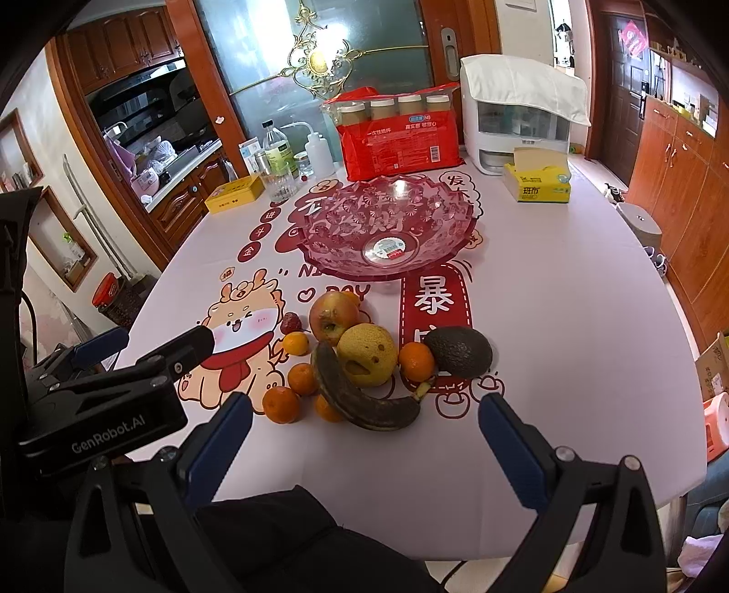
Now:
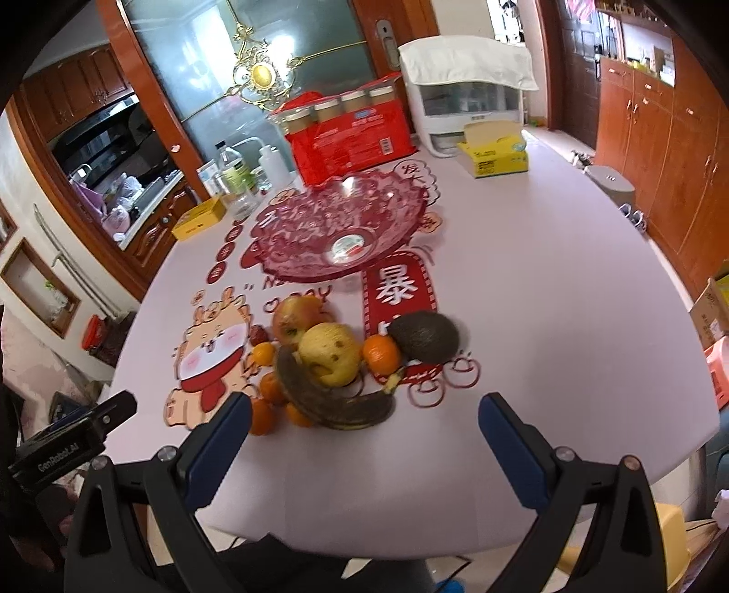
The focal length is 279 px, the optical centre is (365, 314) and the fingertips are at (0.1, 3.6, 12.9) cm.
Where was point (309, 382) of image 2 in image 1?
[345, 379]
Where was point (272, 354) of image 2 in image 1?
[304, 344]
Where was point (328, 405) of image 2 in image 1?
[361, 404]
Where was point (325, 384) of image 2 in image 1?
[356, 382]
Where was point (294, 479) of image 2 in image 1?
[313, 470]
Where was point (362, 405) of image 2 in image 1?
[392, 408]
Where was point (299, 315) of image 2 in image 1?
[340, 312]
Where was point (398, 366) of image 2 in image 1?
[430, 376]
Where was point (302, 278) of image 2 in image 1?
[344, 274]
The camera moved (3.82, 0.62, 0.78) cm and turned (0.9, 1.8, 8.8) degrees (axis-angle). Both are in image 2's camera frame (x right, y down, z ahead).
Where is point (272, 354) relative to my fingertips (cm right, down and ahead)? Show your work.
Same point in image 1: (304, 344)
Lens distortion: too large to triangulate
Estimated depth ≈ 34.7 cm
Right of the camera ≈ -12.2 cm
Down from the camera ≈ 5.2 cm
Offset = (right, down, depth) - fingertips = (-12.2, 5.2, 34.7) - (0.1, 3.6, 12.9) = (-12.3, 1.6, 21.8) cm
Would closing now pinch that exact spot? no
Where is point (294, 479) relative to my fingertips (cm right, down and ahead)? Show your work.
Same point in image 1: (313, 470)
Lens distortion: too large to triangulate
Estimated depth ≈ 26.4 cm
Right of the camera ≈ -7.9 cm
Down from the camera ≈ 18.4 cm
Offset = (right, down, depth) - fingertips = (-7.9, 18.4, 26.4) - (0.1, 3.6, 12.9) = (-8.0, 14.8, 13.5) cm
Would closing now pinch that exact spot? no
